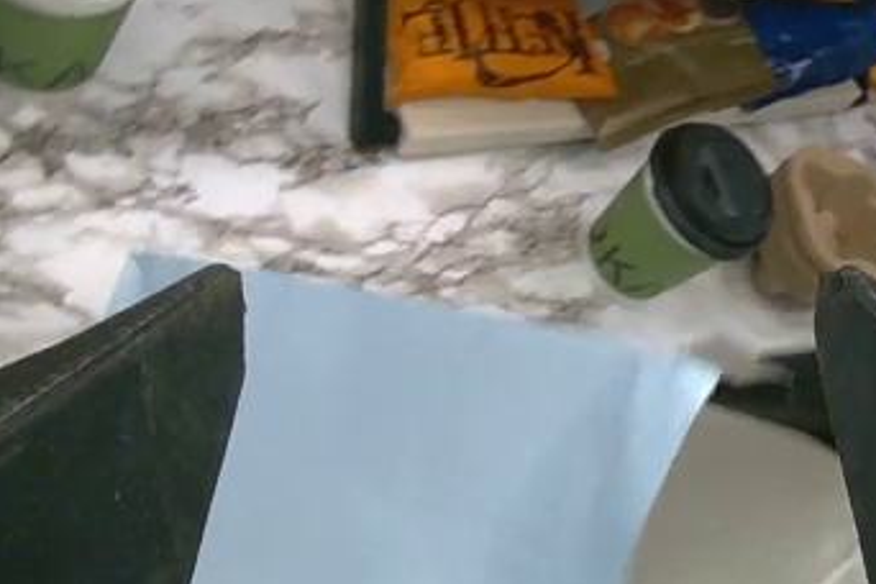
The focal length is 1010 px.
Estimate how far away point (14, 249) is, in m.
0.49
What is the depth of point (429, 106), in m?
0.64
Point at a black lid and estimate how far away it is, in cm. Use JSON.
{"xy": [710, 185], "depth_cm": 60.0}
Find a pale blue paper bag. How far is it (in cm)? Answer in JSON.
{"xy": [444, 475], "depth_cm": 26.4}
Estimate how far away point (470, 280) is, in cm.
62.3
